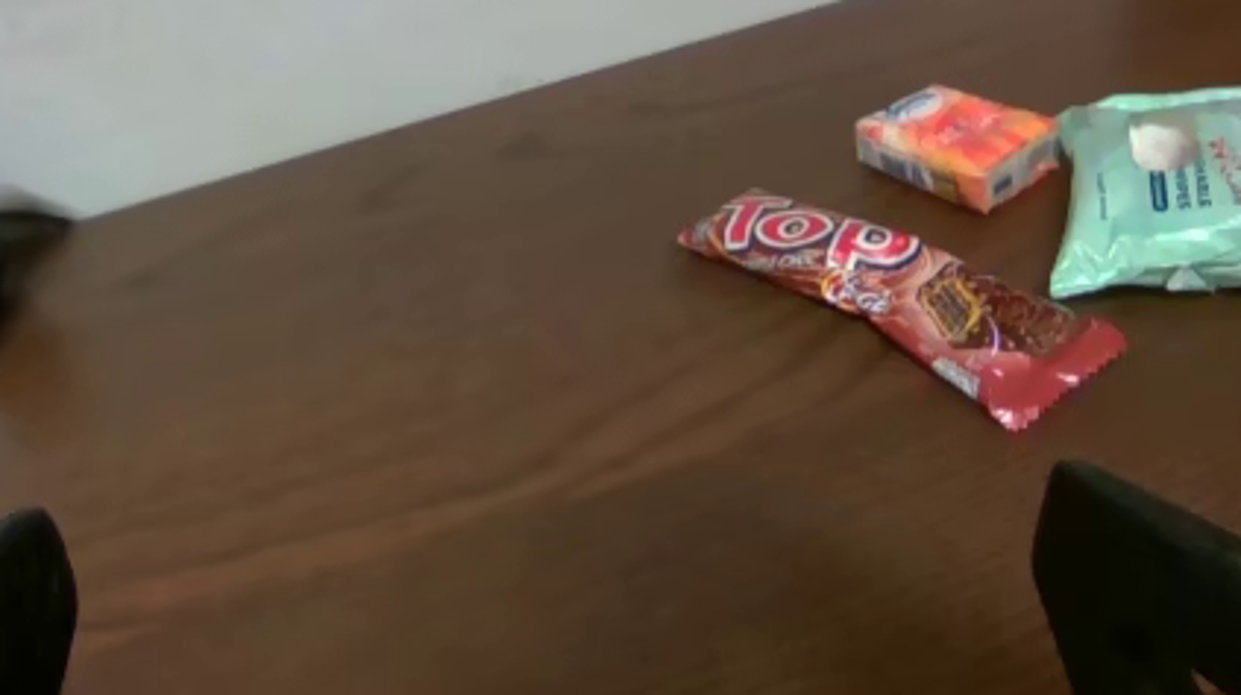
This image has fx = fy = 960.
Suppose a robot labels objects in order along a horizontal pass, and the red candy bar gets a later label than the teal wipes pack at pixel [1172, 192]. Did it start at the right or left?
Right.

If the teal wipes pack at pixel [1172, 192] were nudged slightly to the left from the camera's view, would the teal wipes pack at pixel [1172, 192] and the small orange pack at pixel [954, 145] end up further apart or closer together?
Closer together.

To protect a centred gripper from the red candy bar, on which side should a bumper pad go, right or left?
Right.

